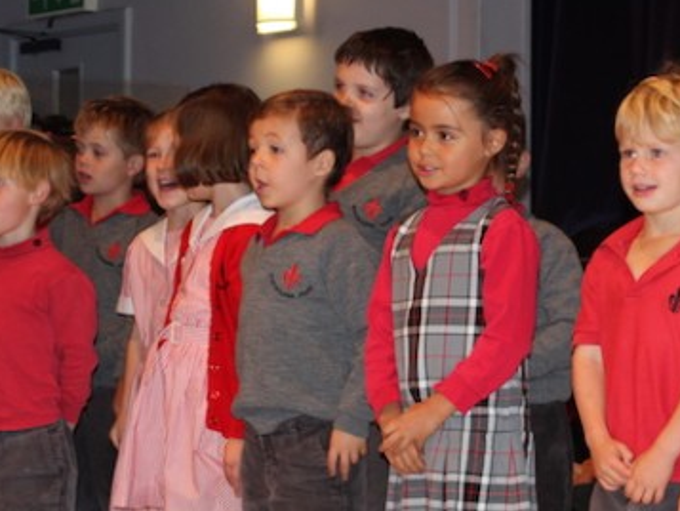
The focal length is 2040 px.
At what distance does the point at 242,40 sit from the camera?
337 inches

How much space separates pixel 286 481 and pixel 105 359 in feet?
4.32

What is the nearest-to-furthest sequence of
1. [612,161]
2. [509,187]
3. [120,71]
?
1. [509,187]
2. [612,161]
3. [120,71]

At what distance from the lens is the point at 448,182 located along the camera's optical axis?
3.69 m

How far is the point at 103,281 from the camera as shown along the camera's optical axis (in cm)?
510

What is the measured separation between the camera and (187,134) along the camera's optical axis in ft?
14.0

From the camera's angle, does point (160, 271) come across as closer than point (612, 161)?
Yes

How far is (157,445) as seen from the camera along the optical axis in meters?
4.36

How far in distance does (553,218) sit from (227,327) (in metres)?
3.03

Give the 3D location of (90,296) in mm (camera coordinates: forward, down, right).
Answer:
(4479, 90, -541)

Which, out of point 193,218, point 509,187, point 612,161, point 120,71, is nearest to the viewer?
point 509,187

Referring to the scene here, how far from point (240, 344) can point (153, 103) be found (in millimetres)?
4884

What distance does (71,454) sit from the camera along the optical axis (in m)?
4.38

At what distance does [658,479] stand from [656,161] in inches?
21.5

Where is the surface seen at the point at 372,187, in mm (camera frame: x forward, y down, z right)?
(4353, -144, 69)

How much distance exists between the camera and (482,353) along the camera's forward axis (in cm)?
353

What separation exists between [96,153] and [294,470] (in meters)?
1.49

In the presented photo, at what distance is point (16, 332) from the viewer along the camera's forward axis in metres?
4.38

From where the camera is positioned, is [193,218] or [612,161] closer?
[193,218]

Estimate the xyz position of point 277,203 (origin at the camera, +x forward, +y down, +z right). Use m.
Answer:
(3.94, -0.10, -0.12)

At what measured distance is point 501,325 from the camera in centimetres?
355

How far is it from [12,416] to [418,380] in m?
1.09

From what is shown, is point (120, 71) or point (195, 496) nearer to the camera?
point (195, 496)
